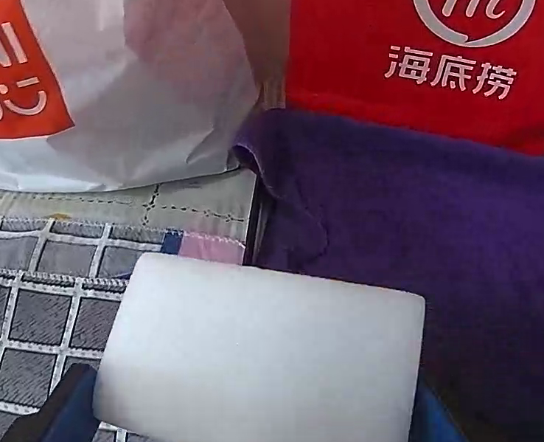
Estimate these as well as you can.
Point (144, 99) — depth? No need to be exact.
24 cm
In terms of distance from the camera, does point (124, 362) exceed point (233, 32)? Reply YES or NO.
NO
Give me the range from the camera to the purple towel located at (473, 269). No need to be exact.
29 cm
what is distance between the white foam block located at (264, 375) and point (34, 432)
No need to be exact.
5 cm
